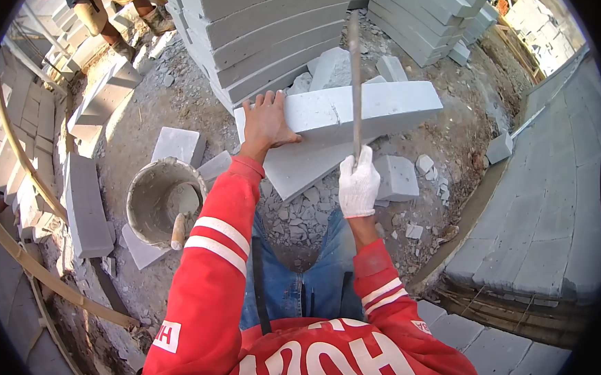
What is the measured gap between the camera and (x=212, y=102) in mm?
885

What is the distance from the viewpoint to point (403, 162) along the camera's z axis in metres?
0.800

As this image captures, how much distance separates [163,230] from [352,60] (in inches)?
29.07

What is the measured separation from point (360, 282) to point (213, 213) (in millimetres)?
327

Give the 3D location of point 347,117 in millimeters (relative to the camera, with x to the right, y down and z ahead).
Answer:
(115, -170, 482)

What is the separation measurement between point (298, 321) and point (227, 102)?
31.59 inches

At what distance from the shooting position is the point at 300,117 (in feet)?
1.547

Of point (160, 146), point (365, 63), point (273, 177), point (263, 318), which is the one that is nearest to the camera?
point (263, 318)

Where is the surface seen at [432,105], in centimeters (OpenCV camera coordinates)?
(39.3, -24.0, 49.9)

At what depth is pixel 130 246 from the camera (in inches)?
25.74

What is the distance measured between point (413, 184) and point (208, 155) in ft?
2.904

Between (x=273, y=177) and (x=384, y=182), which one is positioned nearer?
(x=273, y=177)

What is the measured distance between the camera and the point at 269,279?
506 millimetres

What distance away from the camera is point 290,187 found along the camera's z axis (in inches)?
25.85

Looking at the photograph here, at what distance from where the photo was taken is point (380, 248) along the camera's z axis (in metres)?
0.390

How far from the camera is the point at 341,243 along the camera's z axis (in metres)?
0.586

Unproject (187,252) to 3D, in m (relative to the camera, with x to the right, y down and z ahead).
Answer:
(-0.149, 0.087, 0.240)

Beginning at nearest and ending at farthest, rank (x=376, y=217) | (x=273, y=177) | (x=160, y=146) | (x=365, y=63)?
1. (x=273, y=177)
2. (x=160, y=146)
3. (x=376, y=217)
4. (x=365, y=63)

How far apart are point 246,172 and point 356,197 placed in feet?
0.703

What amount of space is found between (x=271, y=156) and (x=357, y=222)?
34.9 cm

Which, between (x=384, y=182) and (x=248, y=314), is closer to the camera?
(x=248, y=314)

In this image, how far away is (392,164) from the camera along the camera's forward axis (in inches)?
30.09
